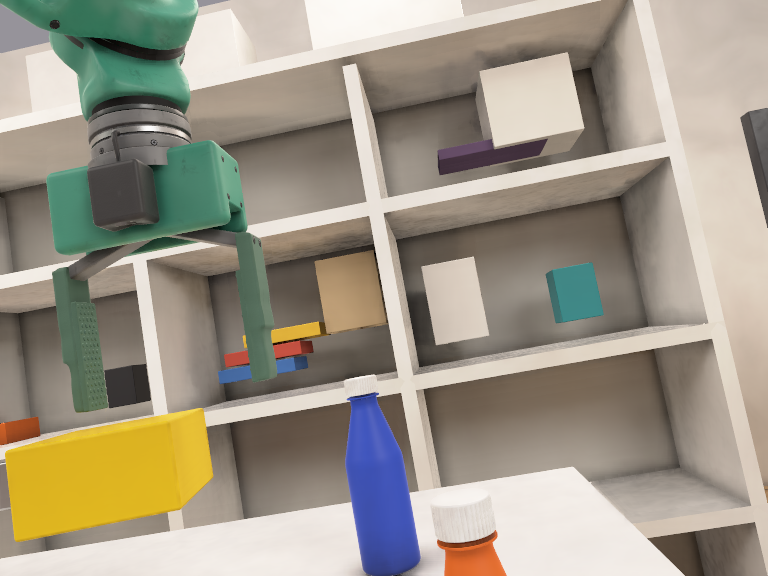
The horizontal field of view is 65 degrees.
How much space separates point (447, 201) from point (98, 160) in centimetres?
94.3

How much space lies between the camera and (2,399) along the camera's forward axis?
1.553 meters

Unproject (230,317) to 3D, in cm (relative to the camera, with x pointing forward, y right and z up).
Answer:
(161.2, -41.2, -7.9)

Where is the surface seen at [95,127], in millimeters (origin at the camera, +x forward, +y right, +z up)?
(371, -178, 99)

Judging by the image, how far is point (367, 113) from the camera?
136.2cm

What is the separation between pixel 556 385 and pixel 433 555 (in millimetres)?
1016

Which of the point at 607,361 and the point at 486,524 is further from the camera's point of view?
the point at 607,361

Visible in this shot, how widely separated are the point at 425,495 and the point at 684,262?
77.2cm

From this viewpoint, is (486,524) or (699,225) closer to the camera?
(486,524)

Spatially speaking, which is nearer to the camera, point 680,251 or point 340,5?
point 680,251

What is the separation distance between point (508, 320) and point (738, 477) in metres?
0.598

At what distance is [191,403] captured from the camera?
1381 mm

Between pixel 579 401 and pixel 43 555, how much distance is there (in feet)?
3.863

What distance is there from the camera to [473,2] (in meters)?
3.142

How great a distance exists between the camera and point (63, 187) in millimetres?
374

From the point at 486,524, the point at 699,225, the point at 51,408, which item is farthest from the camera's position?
the point at 51,408

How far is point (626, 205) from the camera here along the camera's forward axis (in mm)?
1504

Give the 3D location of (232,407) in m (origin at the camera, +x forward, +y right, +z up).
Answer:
(1.246, -0.314, -0.248)

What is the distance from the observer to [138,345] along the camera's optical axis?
1.630 metres

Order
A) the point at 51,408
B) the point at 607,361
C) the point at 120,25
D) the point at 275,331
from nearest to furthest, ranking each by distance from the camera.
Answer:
the point at 120,25, the point at 275,331, the point at 607,361, the point at 51,408

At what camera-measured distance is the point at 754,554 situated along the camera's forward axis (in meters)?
1.160

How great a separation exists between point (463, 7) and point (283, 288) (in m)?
2.235

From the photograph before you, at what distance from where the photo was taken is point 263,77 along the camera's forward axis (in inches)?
51.69
